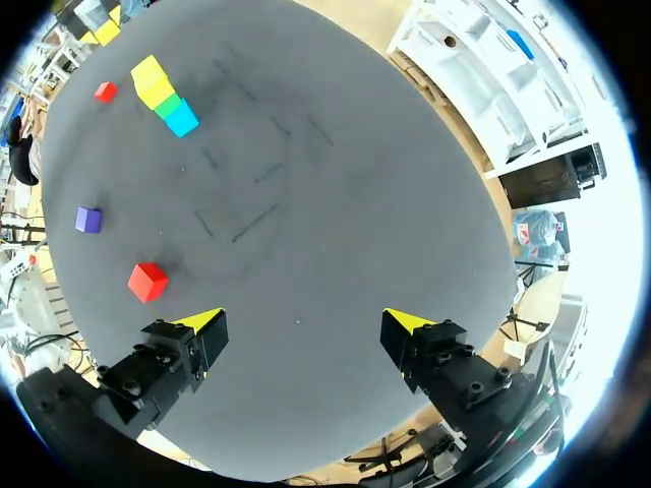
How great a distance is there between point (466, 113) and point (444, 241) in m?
1.259

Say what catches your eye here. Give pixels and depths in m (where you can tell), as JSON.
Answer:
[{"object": "red cube", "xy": [148, 282], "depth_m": 0.165}, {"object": "purple cube", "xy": [87, 218]}]

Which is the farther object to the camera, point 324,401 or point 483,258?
point 483,258

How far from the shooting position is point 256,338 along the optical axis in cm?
20.6

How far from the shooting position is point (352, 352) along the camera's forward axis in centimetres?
21.6

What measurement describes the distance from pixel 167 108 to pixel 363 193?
23.1 centimetres

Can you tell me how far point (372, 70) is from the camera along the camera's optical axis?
227 millimetres

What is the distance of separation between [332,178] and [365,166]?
41mm

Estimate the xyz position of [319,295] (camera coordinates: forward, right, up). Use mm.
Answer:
(214, 7, -59)

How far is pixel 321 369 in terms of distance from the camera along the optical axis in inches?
8.36

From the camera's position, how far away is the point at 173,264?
0.198 meters

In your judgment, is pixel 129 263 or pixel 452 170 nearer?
pixel 129 263

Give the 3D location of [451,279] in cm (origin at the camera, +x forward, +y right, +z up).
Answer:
(23.0, 17.6, -5.3)

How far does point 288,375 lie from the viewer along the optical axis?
208 mm

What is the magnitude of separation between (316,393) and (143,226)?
0.288 m

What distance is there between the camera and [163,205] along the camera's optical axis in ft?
0.651

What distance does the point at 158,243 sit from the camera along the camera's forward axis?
197 mm

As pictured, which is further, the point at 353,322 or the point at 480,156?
the point at 480,156
